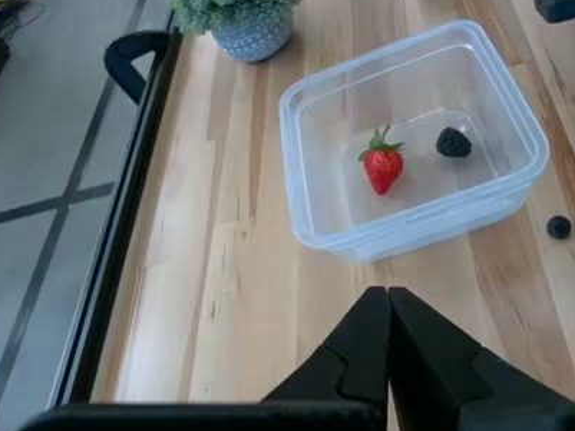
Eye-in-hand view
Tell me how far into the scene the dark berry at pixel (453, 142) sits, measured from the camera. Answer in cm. 34.7 centimetres.
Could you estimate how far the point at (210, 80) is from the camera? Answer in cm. 57.4 centimetres.
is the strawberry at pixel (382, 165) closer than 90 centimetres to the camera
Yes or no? Yes.
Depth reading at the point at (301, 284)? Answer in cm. 35.7 centimetres.
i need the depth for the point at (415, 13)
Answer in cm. 47.9 centimetres.
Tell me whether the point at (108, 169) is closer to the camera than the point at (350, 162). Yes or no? No.
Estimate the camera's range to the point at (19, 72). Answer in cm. 345.1 centimetres.
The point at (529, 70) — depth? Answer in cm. 37.1 centimetres.
